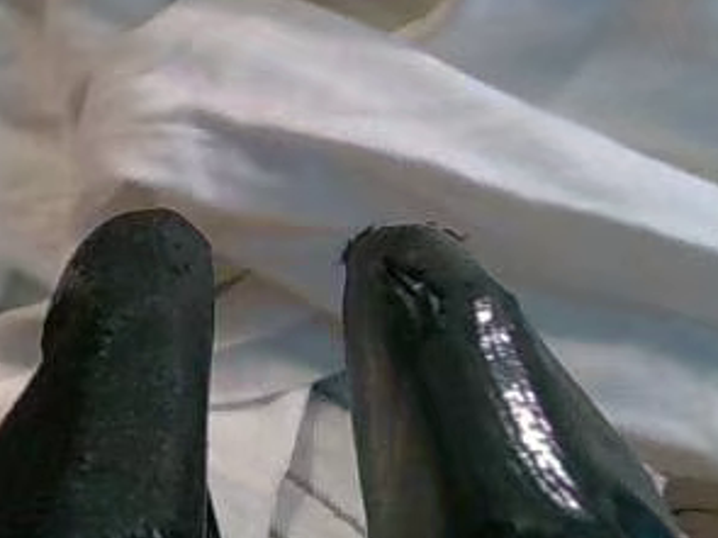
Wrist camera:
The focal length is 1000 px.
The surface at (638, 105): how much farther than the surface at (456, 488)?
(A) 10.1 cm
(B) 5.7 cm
A
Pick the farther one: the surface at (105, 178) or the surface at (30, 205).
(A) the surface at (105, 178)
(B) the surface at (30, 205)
B
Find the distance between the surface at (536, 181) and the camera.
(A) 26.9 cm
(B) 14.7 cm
B
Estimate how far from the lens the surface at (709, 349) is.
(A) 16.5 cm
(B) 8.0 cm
A
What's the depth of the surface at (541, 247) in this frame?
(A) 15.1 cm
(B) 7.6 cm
A
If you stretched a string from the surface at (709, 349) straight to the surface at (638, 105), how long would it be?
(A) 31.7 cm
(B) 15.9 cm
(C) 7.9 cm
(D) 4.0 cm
D
